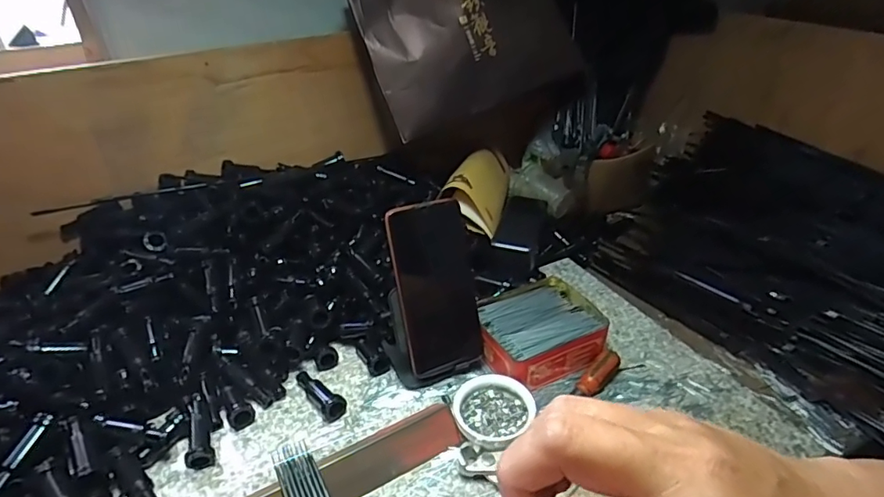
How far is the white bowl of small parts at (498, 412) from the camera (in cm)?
47.8
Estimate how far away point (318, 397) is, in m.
0.501
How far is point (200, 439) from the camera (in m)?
0.453
